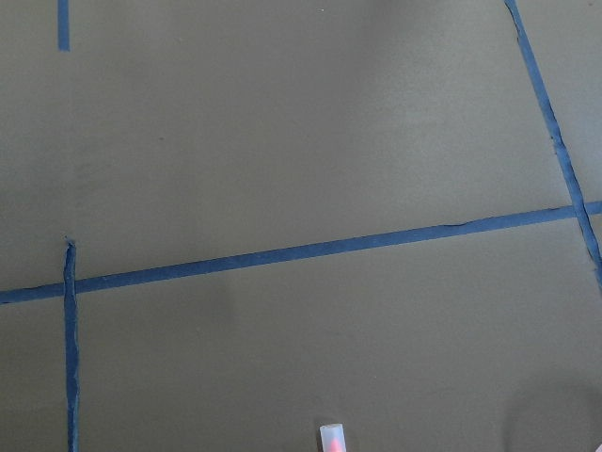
From the viewpoint of this photo, point column 108, row 294 is 32.8 cm away.
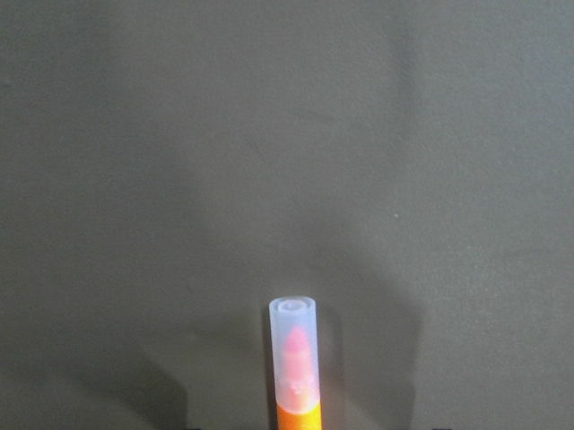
From the viewpoint of this photo, point column 394, row 189 is 14.2 cm away.
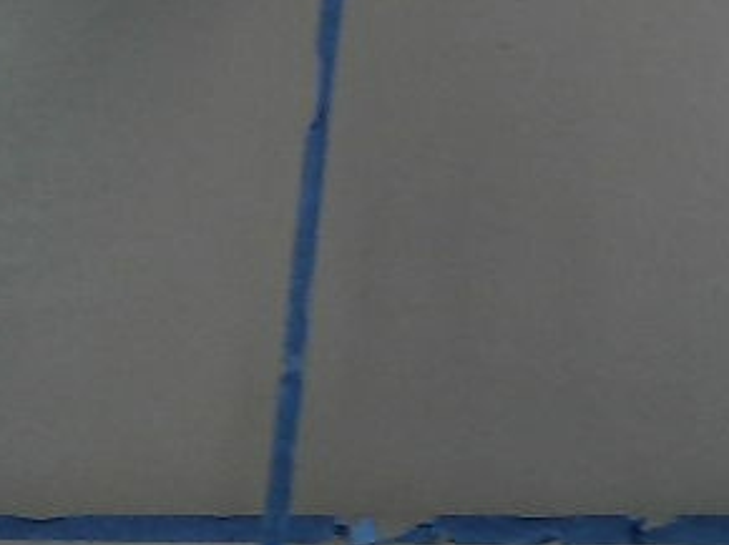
From the viewpoint of this photo, point column 56, row 164 is 51.2 cm away.
